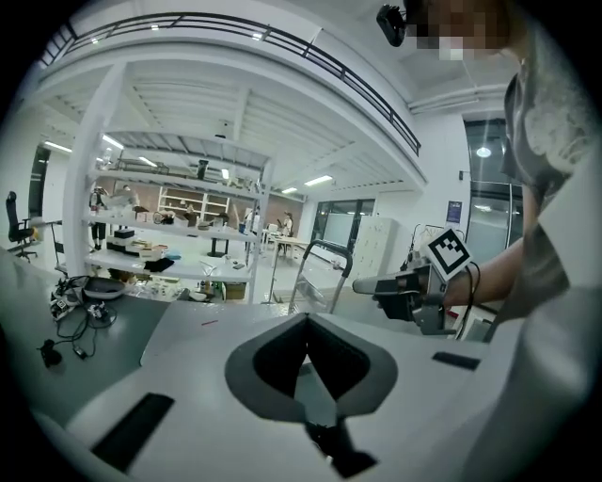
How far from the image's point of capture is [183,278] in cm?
108.5

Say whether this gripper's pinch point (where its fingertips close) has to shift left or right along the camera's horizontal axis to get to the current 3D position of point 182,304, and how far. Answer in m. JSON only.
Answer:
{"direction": "left", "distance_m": 0.953}

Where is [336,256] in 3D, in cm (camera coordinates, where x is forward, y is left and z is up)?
(522.4, -121.9, -52.4)

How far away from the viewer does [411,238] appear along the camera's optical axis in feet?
9.494

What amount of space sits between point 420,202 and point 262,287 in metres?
3.937

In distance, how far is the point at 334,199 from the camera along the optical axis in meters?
5.364

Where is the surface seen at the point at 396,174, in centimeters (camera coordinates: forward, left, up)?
(238.9, -185.2, 136.0)

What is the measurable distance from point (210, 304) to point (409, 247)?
3.780m

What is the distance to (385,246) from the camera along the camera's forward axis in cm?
308.5

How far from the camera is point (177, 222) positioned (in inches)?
40.03

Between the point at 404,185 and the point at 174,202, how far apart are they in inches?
319.10

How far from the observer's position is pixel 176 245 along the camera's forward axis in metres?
3.289

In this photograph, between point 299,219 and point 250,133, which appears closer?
point 250,133

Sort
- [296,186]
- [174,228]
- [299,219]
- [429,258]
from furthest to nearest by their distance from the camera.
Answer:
[299,219] → [296,186] → [174,228] → [429,258]

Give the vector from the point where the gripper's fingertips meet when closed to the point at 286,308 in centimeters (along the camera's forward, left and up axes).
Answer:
(111.8, 16.6, -54.9)

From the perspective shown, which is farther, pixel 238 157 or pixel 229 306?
pixel 238 157

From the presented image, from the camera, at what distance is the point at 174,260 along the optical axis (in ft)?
4.127

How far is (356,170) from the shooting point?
3.325m

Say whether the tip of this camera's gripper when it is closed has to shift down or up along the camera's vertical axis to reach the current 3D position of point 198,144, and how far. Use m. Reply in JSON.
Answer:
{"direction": "up", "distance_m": 1.068}

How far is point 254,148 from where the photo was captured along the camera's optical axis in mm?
1147

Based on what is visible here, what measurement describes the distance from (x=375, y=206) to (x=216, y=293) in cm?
429.8

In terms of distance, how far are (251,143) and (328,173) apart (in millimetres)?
2261

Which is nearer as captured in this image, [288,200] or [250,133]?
[250,133]

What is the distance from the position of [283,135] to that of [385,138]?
1850mm

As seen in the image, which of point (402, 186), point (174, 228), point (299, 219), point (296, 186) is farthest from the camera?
point (299, 219)

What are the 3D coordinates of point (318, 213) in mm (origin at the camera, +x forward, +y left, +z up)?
(5815, -612, 1223)

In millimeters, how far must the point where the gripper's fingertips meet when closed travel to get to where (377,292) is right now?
154
